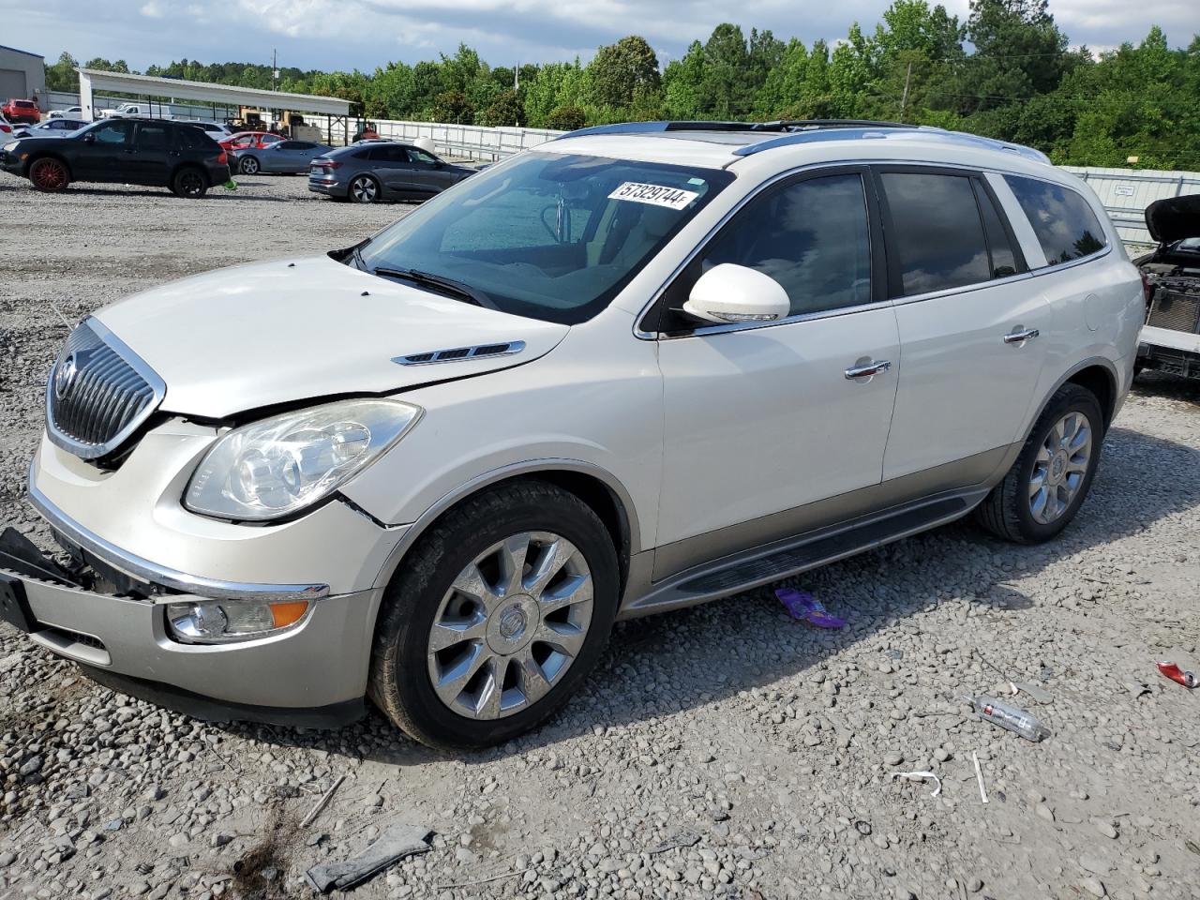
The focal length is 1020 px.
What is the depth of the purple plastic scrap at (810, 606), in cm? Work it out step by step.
Edges: (774, 592), (846, 624)
Physical size: about 32.9 cm
Size in the image = sqrt((846 - 774)^2 + (624 - 592)^2) = 79 px
Distance from the camera = focal length * physical size / size in the image = 1020 * 32.9 / 79 = 424.8 cm
